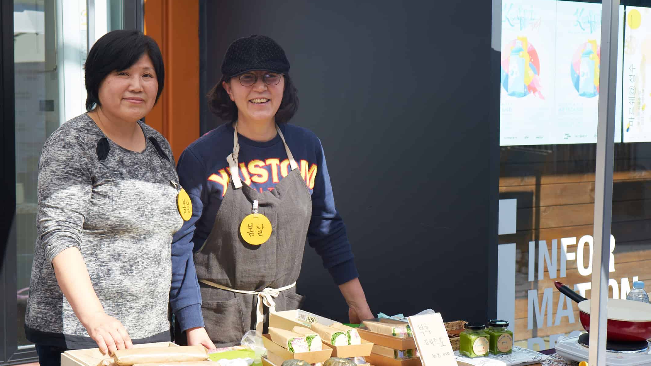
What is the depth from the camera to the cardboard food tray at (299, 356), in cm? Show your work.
Edge pixels: (263, 342), (331, 354)
True span across the view ~ 14.7 cm
Apparent span = sqrt((331 - 263)**2 + (354 - 342)**2) = 69 px
Focal length ~ 710 px
Distance from the camera = focal length * true span / apparent span = 710 * 14.7 / 69 = 151.3 cm
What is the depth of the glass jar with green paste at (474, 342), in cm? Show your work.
Edge pixels: (474, 323), (474, 357)
True span across the view ~ 8.1 cm
Apparent span = 357 - 323 = 34 px
Distance from the camera = focal length * true span / apparent span = 710 * 8.1 / 34 = 169.1 cm
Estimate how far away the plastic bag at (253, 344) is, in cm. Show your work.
Edge pixels: (242, 336), (261, 363)
True span across the view ~ 7.9 cm
Apparent span = sqrt((261 - 242)**2 + (363 - 336)**2) = 33 px
Distance from the camera = focal length * true span / apparent span = 710 * 7.9 / 33 = 170.0 cm
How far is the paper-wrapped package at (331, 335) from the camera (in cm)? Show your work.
Edge pixels: (310, 327), (348, 341)
True span across the view ~ 8.8 cm
Apparent span = sqrt((348 - 310)**2 + (341 - 327)**2) = 40 px
Distance from the camera = focal length * true span / apparent span = 710 * 8.8 / 40 = 156.2 cm
